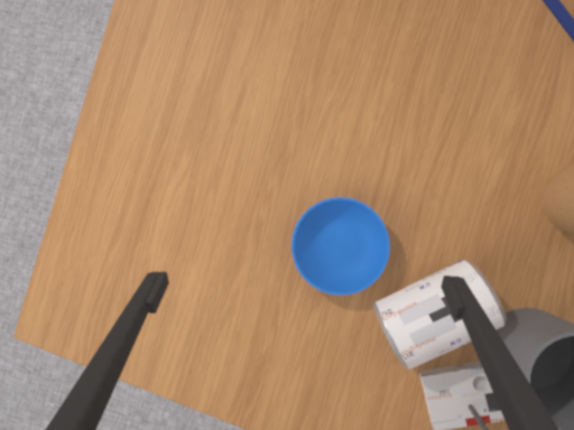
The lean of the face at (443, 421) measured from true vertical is 90°.
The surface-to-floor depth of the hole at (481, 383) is 0.7 cm.
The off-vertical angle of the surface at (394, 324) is 63°.
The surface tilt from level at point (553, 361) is 0°.
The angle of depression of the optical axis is 80°.
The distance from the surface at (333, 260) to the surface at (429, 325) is 13.0 cm.
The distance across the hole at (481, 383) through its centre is 1.7 cm.
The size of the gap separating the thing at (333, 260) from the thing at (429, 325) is 1.7 cm.
